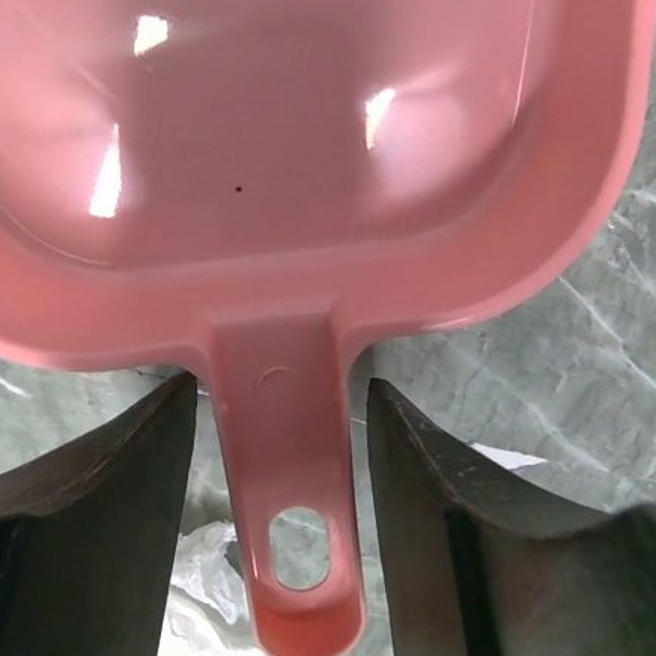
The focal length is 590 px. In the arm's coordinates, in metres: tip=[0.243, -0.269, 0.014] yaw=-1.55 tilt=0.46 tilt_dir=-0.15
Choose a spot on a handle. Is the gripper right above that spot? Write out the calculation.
Handle: at (279, 391)
Spot straight below the gripper: (281, 389)
Gap right in the image ≈ -0.002 m
Gap up in the image ≈ 0.013 m
Image right, in the arm's axes = (cos(yaw), sin(yaw)) = (cos(-1.55), sin(-1.55)) = (0.021, -1.000)
Image up, in the arm's axes = (-sin(yaw), cos(yaw)) = (1.000, 0.021)
Move = gap right * image right + gap up * image up = -0.002 * (0.021, -1.000) + 0.013 * (1.000, 0.021) = (0.013, 0.002) m
New position = tip + move = (0.243, -0.269) + (0.013, 0.002) = (0.256, -0.267) m
Distance to move = sqrt(0.013^2 + 0.002^2) = 0.013 m
Lined up (within 0.02 m)? 0.013 < 0.02, so yes
